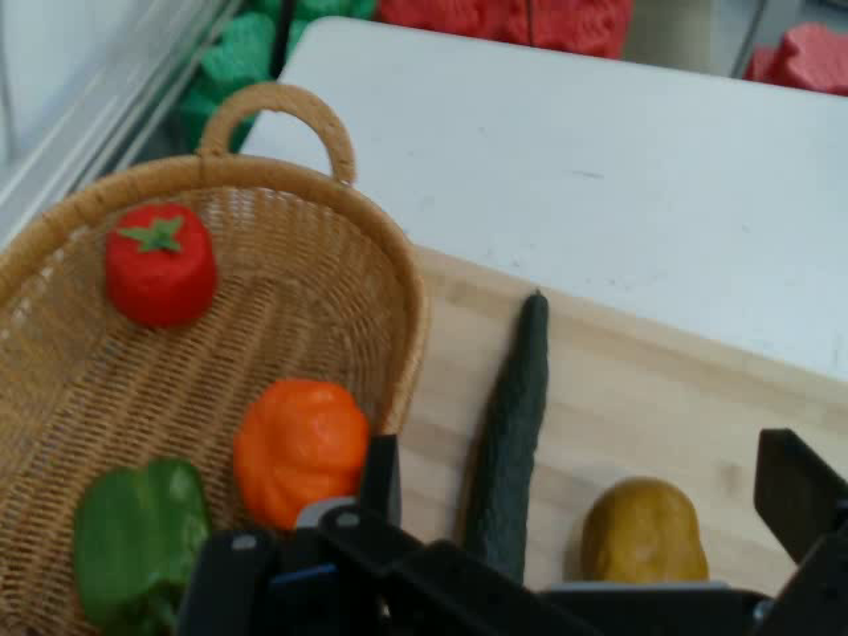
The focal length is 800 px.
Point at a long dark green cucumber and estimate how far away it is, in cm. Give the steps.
Position in the image: (498, 500)
Edges: (484, 431), (537, 438)
Apparent span = sqrt((537 - 484)^2 + (438 - 431)^2) = 53 px
Real span: about 3.1 cm
Depth = focal length * real span / apparent span = 800 * 3.1 / 53 = 46.8 cm
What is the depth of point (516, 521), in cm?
43.5
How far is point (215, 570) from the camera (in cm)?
11.6
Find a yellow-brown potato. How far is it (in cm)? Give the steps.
Position in the image: (640, 529)
Edges: (583, 534), (697, 527)
Apparent span = sqrt((697 - 583)^2 + (534 - 527)^2) = 114 px
Real span: about 5.9 cm
Depth = focal length * real span / apparent span = 800 * 5.9 / 114 = 41.4 cm
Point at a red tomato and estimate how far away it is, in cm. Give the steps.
Position in the image: (160, 259)
Edges: (155, 204), (165, 324)
Apparent span = sqrt((165 - 155)^2 + (324 - 204)^2) = 120 px
Real span: about 7.8 cm
Depth = focal length * real span / apparent span = 800 * 7.8 / 120 = 52.0 cm
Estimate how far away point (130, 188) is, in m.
0.533
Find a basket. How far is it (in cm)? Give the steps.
Position in the image: (322, 298)
Edges: (57, 204), (231, 470)
Apparent span = sqrt((231 - 57)^2 + (470 - 204)^2) = 318 px
Real span: about 20.3 cm
Depth = focal length * real span / apparent span = 800 * 20.3 / 318 = 51.1 cm
